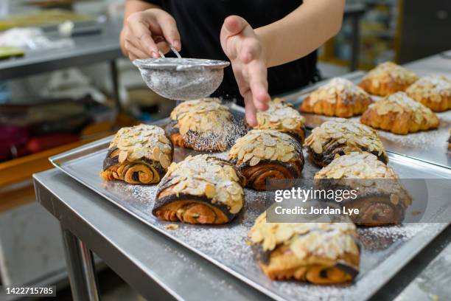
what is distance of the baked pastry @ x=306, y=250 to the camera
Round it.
Around 0.63 meters

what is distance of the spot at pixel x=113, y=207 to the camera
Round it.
Around 0.80 meters

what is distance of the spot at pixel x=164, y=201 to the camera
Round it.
Around 0.74 meters

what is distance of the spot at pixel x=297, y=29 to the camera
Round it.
Around 0.84 meters

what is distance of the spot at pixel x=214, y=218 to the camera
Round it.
Around 0.74 meters

